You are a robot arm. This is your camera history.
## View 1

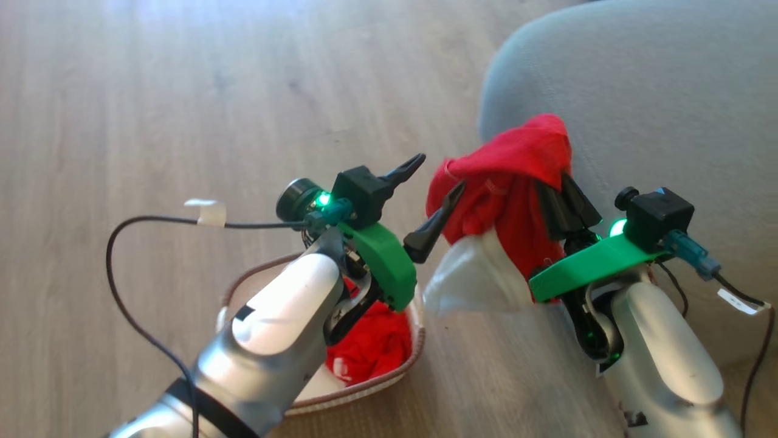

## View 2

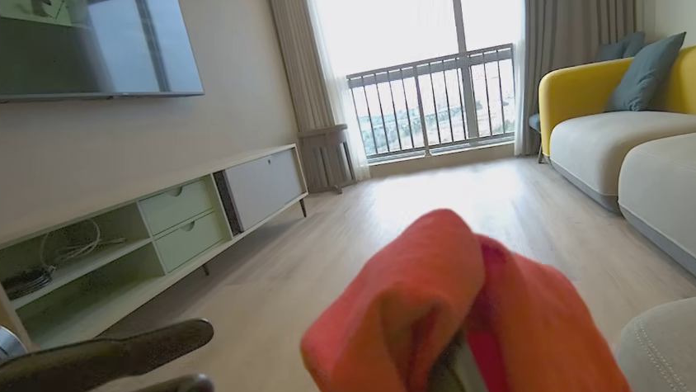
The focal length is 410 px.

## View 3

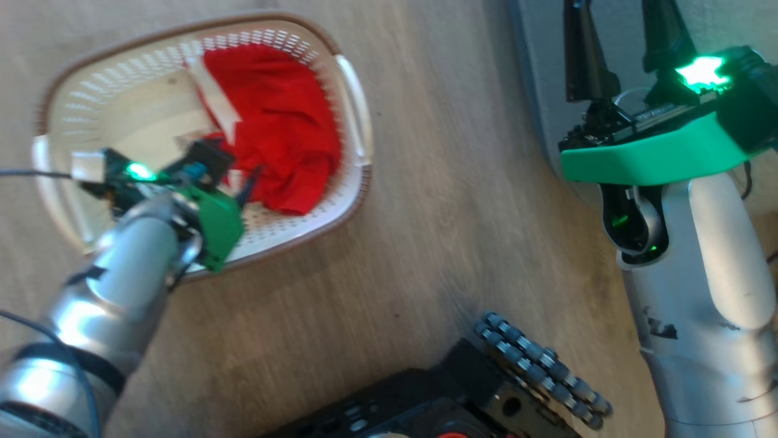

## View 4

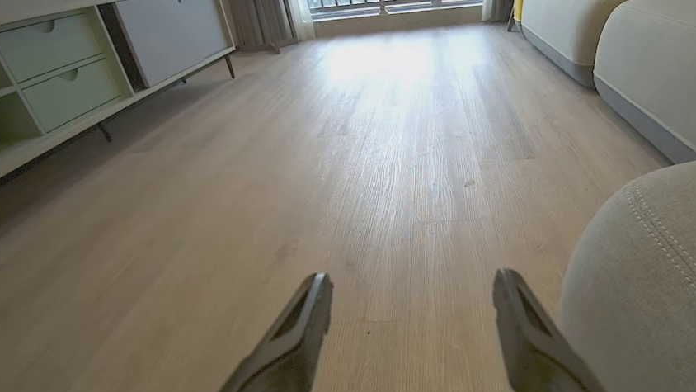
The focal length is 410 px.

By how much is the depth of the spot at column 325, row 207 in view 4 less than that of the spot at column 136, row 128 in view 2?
0.99 metres
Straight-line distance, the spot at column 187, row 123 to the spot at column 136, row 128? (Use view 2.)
0.35 metres
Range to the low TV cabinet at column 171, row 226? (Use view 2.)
1.66 metres
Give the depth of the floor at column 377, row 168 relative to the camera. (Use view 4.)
1.18 metres
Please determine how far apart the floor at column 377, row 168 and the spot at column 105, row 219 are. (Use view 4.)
0.75 metres
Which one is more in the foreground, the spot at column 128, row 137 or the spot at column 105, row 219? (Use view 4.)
the spot at column 105, row 219
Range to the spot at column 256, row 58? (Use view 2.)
3.20 metres
